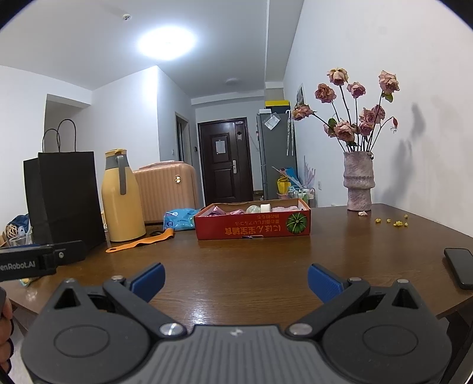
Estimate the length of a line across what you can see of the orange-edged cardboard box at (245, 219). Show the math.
Real size ≈ 32.4 cm
Edge pixels: (194, 222), (310, 216)
Apparent size = sqrt((310 - 194)^2 + (222 - 216)^2) = 116 px
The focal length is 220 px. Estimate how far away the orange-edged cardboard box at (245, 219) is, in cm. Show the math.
Distance from the camera = focal length * real size / apparent size = 220 * 32.4 / 116 = 61.4 cm
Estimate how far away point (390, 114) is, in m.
0.723
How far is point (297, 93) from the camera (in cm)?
250.2
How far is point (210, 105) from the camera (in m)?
4.845
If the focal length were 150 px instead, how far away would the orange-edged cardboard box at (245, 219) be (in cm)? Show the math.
Distance from the camera = focal length * real size / apparent size = 150 * 32.4 / 116 = 41.9 cm
